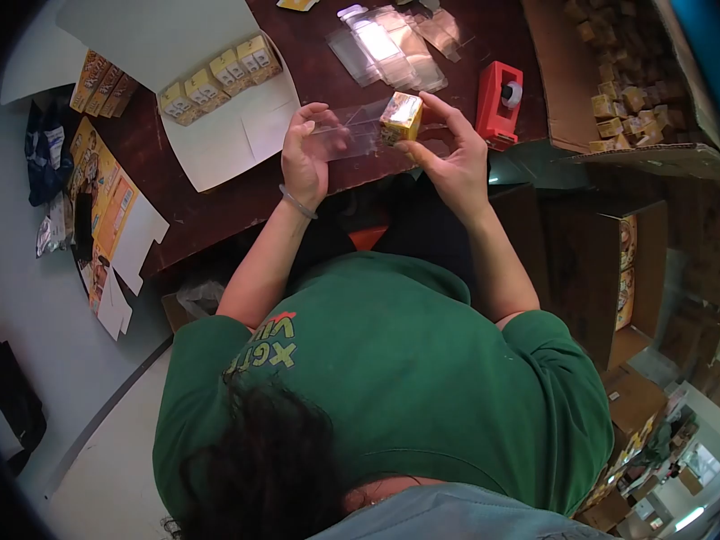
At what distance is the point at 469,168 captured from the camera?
0.843 feet

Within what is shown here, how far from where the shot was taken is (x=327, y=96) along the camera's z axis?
394mm

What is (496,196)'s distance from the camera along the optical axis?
0.610m

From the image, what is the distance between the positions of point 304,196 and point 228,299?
0.182 m

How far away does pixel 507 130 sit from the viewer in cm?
35.5

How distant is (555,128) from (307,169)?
46.9 cm

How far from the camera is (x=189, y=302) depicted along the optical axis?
0.671 metres

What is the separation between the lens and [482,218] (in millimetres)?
288

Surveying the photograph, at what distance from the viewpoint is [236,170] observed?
397 mm

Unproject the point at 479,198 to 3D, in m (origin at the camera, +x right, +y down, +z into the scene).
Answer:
(0.130, -0.078, 0.274)

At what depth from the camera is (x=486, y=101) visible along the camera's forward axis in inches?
14.01

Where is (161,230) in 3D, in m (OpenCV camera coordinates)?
(-0.389, -0.073, 0.434)

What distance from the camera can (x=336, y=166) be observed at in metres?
0.418

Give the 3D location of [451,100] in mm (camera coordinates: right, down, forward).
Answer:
(152, -292, 391)
